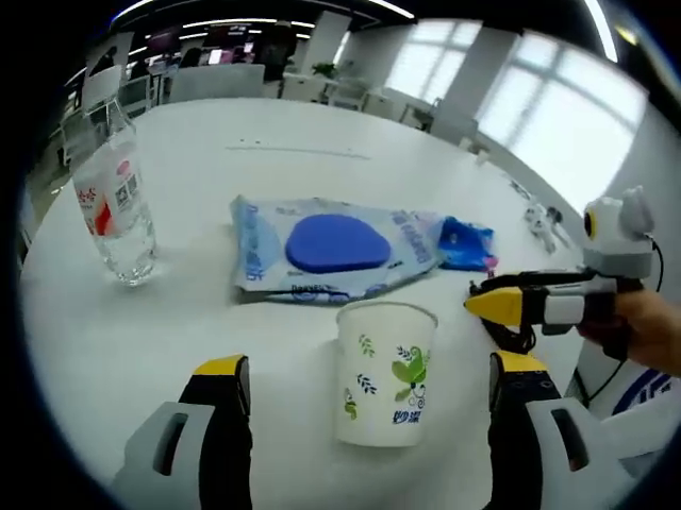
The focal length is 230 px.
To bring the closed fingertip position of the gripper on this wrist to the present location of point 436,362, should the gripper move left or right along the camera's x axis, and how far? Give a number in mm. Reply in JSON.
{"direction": "right", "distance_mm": 69}

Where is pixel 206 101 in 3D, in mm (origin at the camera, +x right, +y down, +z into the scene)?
(-582, -600, 528)

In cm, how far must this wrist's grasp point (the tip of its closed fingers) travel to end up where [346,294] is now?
7.2

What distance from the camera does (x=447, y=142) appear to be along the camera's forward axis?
1100 millimetres

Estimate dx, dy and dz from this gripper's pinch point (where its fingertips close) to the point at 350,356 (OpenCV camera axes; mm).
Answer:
(-4, 3, -5)

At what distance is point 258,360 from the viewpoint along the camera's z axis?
135 mm

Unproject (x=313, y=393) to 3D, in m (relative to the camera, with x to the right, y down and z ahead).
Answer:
(-0.034, 0.090, 0.133)

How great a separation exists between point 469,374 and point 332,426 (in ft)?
0.449

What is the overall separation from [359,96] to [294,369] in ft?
10.813

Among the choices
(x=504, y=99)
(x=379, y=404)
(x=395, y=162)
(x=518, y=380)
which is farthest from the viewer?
(x=504, y=99)

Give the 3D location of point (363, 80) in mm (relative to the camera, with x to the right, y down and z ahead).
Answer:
(11, -2454, 2327)

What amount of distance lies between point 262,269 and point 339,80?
10.314ft

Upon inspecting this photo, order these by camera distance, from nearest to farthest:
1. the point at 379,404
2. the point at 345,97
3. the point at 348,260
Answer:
the point at 379,404, the point at 348,260, the point at 345,97

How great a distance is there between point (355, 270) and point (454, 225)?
162mm

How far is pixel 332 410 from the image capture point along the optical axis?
12.8 cm

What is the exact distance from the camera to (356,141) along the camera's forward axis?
513 mm

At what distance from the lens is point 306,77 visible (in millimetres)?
2137

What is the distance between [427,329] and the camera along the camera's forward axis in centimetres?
12.8

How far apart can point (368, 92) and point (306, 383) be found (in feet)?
11.008

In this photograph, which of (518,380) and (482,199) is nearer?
(518,380)

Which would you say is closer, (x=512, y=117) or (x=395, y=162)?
(x=395, y=162)

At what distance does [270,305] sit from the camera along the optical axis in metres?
0.167

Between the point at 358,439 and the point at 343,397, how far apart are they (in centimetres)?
2.6

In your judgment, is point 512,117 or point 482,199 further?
point 512,117

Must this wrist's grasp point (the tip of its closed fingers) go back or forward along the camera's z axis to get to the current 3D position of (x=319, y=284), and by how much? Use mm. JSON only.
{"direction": "forward", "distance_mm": 62}

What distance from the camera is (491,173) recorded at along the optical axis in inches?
38.84

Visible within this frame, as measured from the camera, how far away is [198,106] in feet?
1.538
